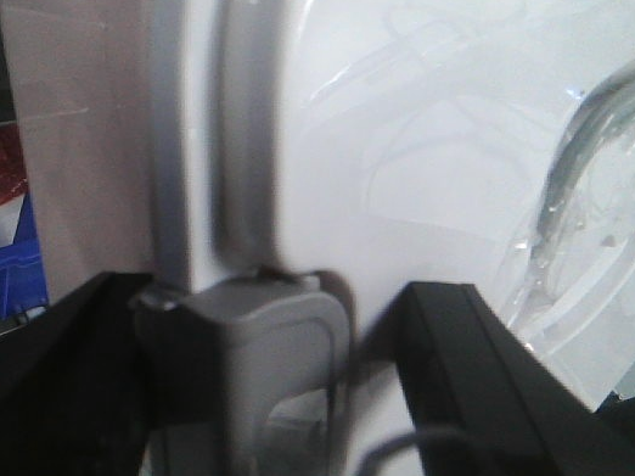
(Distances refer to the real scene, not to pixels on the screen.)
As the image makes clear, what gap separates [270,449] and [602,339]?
16.9 cm

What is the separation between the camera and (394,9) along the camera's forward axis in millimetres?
92

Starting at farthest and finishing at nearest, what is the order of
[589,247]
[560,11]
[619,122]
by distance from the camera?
[589,247] → [619,122] → [560,11]

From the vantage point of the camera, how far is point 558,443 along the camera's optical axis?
0.235 ft

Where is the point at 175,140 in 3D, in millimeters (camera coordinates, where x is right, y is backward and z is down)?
(-20, -84, -14)

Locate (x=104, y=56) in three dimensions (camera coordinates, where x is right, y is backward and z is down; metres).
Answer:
(-0.034, -0.094, -0.029)

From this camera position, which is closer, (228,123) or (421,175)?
(228,123)

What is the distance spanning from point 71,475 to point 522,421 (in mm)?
52

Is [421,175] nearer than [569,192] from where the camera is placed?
Yes

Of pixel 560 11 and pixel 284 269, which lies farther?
pixel 560 11

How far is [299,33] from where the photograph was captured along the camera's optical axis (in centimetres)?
8.1

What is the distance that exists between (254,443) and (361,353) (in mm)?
27

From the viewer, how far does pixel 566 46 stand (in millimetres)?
133

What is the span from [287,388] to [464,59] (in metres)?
0.06

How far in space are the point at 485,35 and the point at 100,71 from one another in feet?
0.22

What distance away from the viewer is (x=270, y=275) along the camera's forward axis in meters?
0.10

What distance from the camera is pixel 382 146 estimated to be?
0.10m

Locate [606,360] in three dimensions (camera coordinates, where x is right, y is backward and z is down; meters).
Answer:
(0.108, -0.242, 0.046)

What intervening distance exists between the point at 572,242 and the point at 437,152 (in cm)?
7.8

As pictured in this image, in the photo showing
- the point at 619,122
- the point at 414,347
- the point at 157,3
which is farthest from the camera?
the point at 619,122

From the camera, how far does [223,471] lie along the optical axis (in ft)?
0.30

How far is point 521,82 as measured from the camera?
12.6 centimetres

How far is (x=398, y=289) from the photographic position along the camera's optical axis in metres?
0.12
